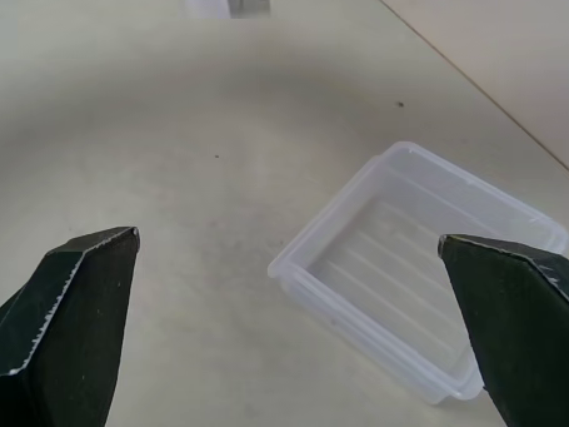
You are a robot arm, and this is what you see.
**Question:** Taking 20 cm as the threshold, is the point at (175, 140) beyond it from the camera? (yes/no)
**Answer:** Yes.

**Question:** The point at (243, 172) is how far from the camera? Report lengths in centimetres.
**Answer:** 32.4 cm.

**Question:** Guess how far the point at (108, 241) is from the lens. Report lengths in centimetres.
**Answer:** 8.6 cm.

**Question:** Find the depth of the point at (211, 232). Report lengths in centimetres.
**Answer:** 30.0 cm.

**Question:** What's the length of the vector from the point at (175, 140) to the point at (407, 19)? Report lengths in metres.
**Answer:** 0.223 m.

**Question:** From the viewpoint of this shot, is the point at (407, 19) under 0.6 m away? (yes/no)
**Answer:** Yes.

